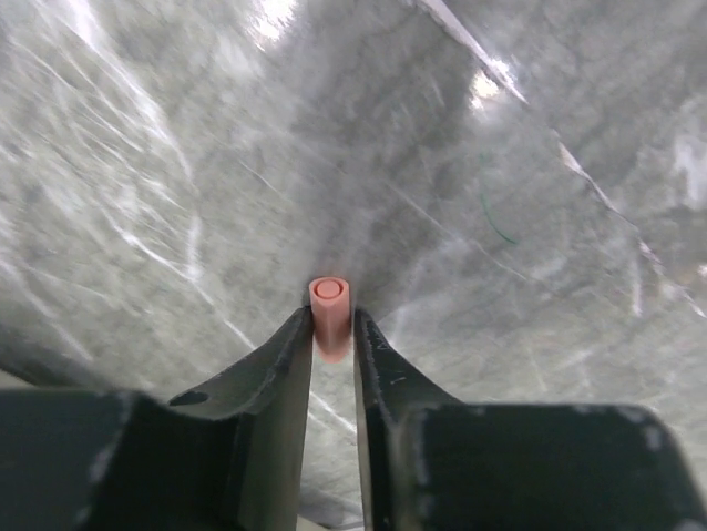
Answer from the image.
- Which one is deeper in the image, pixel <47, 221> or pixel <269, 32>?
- Pixel <47, 221>.
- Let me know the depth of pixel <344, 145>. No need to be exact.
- About 11 centimetres.
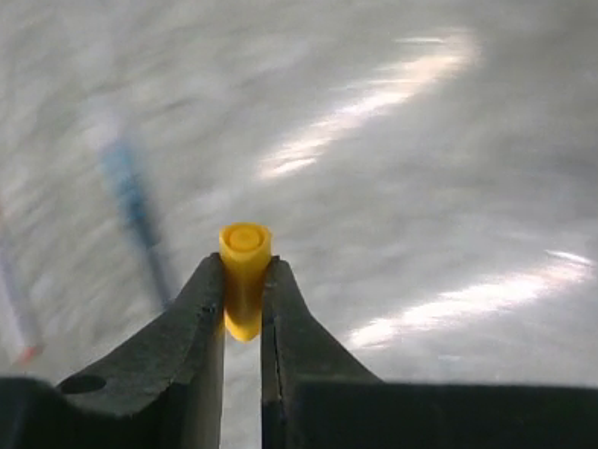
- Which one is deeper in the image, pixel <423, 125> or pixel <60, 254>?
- Pixel <60, 254>.
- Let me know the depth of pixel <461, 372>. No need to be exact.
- About 23 centimetres.
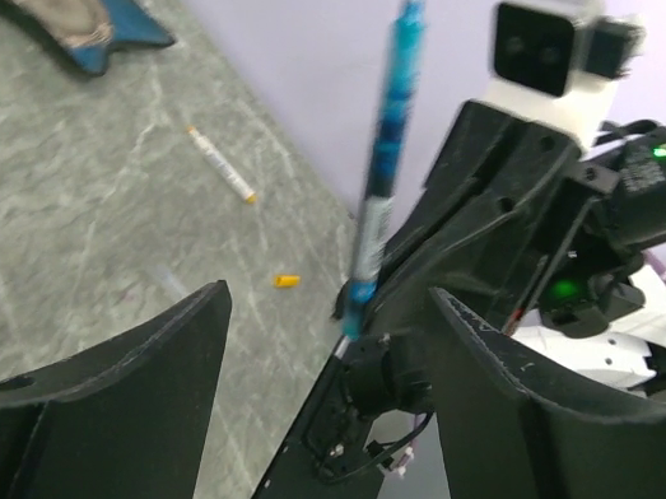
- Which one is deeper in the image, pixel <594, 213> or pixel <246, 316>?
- Pixel <246, 316>.
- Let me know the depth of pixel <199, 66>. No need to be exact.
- About 64 centimetres.
